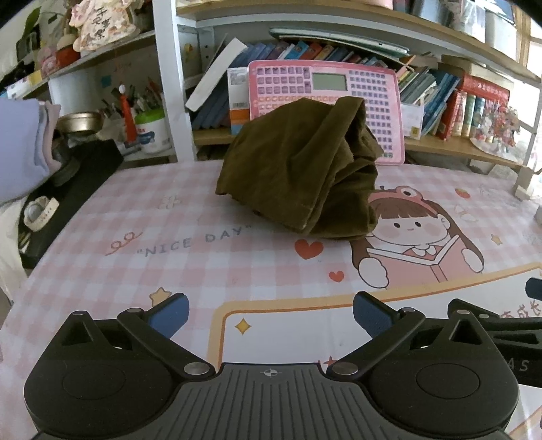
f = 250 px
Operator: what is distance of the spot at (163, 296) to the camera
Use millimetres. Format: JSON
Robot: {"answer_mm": 245}
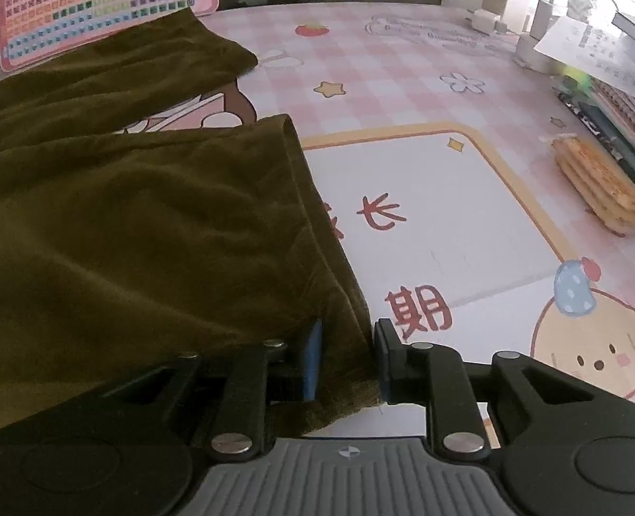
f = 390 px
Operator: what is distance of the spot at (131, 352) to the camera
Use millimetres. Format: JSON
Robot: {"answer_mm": 146}
